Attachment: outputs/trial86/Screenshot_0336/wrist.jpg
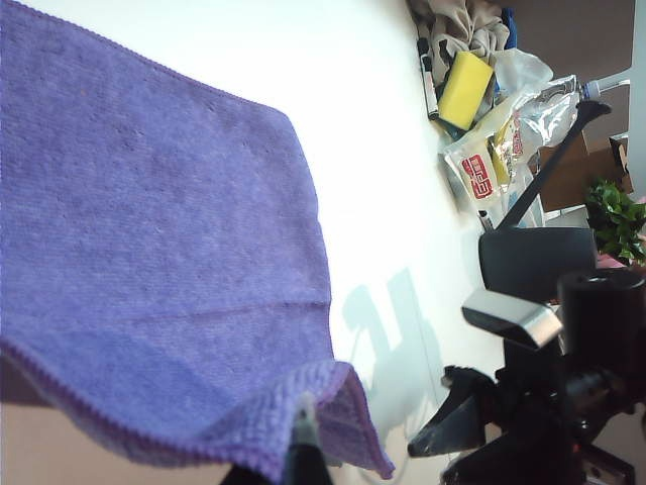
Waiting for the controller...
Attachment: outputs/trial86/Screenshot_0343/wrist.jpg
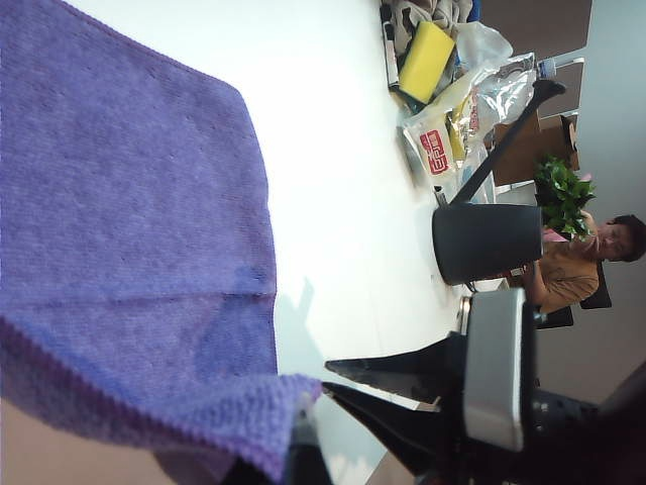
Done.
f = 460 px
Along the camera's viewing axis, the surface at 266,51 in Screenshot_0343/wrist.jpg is 409 mm out.
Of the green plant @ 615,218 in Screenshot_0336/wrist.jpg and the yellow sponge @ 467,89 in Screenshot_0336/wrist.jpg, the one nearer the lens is the yellow sponge.
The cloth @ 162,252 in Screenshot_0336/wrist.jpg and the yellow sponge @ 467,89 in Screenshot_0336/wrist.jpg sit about 606 mm from each other.
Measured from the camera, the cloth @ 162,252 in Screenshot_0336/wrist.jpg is 255 mm away.
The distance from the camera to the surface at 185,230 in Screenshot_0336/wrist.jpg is 272 mm.
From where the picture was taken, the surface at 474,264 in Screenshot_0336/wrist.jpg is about 746 mm away.
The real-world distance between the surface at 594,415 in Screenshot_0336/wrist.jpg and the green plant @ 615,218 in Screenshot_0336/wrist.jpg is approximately 1143 mm.
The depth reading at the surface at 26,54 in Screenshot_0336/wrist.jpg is 218 mm.
